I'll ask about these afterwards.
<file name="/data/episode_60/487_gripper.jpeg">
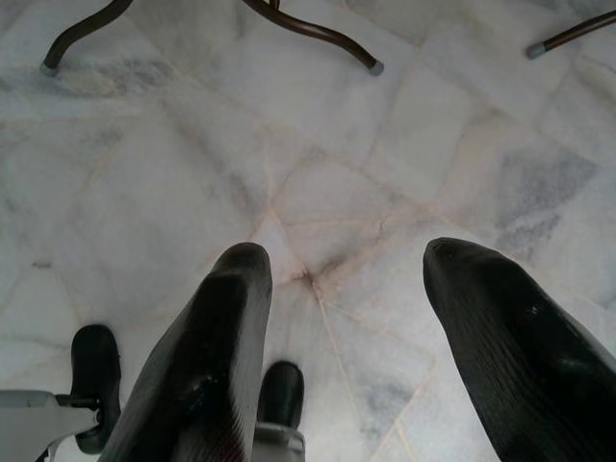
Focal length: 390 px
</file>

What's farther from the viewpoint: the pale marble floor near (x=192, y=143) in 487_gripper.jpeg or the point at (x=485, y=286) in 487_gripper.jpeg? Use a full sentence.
Of the pale marble floor near (x=192, y=143) in 487_gripper.jpeg and the point at (x=485, y=286) in 487_gripper.jpeg, the one with the larger depth is the pale marble floor near (x=192, y=143) in 487_gripper.jpeg.
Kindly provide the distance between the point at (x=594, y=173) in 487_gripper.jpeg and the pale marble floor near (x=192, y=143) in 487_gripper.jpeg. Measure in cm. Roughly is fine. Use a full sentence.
The pale marble floor near (x=192, y=143) in 487_gripper.jpeg lies at a distance from the point at (x=594, y=173) in 487_gripper.jpeg of about 76 cm.
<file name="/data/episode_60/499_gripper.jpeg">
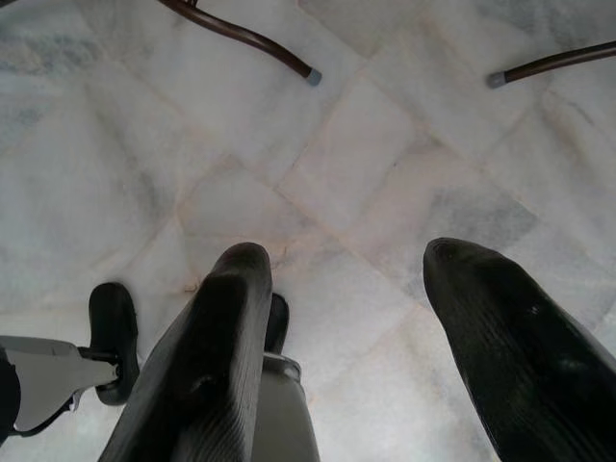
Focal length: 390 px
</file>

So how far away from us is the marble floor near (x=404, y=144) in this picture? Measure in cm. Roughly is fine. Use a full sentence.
The marble floor near (x=404, y=144) lies at roughly 69 cm from the camera.
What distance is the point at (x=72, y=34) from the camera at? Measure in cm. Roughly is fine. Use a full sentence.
From where the picture was taken, the point at (x=72, y=34) is about 71 cm away.
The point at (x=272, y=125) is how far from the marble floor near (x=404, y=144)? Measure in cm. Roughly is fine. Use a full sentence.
The segment joining the marble floor near (x=404, y=144) and the point at (x=272, y=125) has a length of 24 cm.
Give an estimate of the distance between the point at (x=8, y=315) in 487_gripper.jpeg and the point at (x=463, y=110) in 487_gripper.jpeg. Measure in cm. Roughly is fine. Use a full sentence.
Measured in 3D, the distance from the point at (x=8, y=315) in 487_gripper.jpeg to the point at (x=463, y=110) in 487_gripper.jpeg is 89 cm.
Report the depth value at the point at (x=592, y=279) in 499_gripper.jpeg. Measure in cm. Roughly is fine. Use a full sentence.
The distance from the camera to the point at (x=592, y=279) in 499_gripper.jpeg is 66 cm.
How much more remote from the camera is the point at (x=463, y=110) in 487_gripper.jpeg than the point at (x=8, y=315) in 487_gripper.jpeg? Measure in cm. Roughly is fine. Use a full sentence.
The camera's distance to the point at (x=463, y=110) in 487_gripper.jpeg is greater than its distance to the point at (x=8, y=315) in 487_gripper.jpeg by 10 cm.
